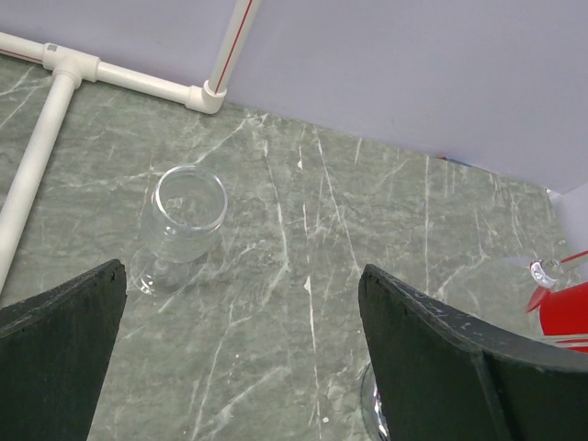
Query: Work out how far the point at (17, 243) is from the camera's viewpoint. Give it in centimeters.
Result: 38.7cm
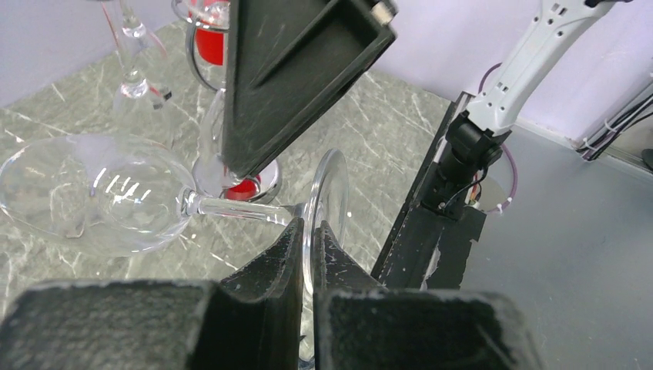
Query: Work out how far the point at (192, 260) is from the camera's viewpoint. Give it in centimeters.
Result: 47.1cm
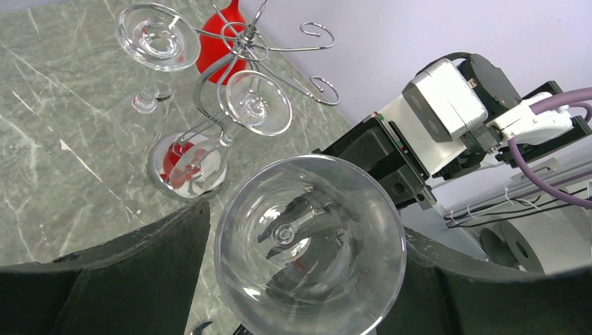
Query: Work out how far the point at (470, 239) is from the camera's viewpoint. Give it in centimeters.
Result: 92.0cm
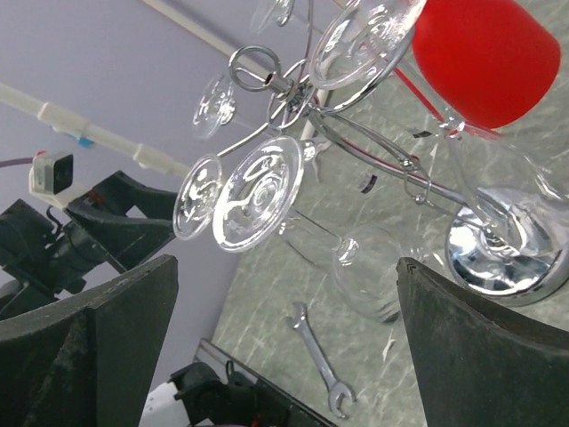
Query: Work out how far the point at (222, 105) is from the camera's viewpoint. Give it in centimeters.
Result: 34.5cm
